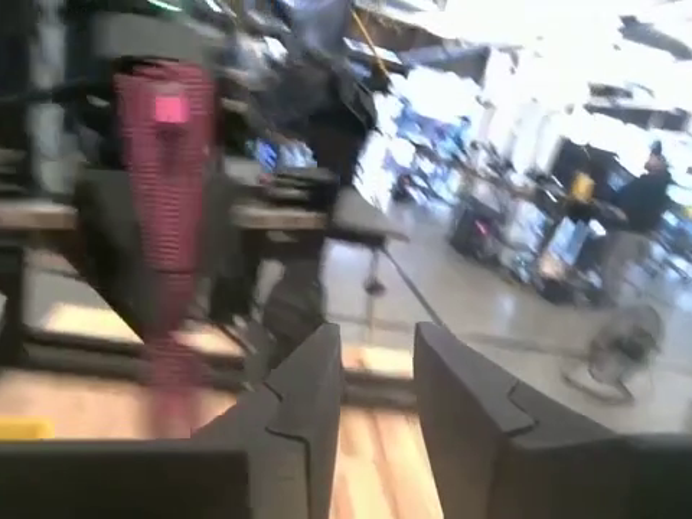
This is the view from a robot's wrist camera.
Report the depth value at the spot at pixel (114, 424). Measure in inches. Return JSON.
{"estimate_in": 21.2}
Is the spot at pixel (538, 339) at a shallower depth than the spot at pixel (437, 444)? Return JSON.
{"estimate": false}
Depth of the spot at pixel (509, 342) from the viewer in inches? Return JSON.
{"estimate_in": 130.1}
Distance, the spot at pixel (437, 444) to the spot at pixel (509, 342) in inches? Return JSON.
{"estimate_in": 136.0}
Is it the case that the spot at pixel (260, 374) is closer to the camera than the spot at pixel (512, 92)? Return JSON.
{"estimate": true}
